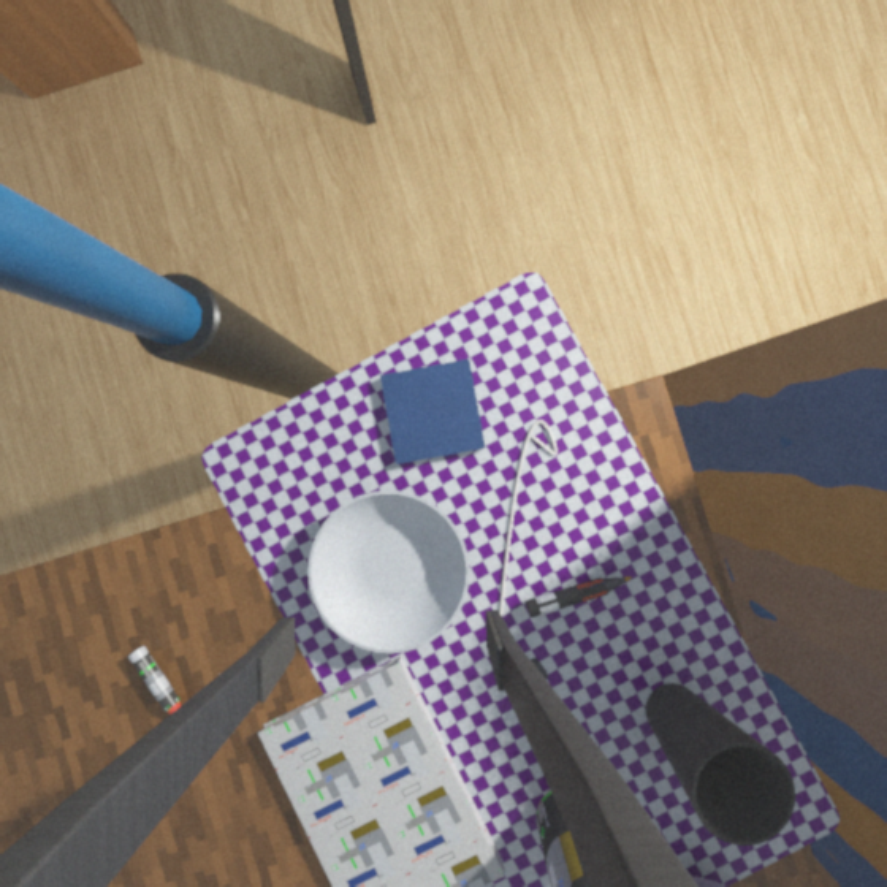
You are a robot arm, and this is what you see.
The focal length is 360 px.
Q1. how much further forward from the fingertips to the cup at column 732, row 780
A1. 14.8 cm

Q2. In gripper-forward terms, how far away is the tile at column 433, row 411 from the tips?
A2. 20.5 cm

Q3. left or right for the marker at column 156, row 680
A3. left

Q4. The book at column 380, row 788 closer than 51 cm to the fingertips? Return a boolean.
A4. true

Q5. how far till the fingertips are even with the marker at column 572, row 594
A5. 19.0 cm

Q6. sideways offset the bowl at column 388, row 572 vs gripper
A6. 2.6 cm to the left

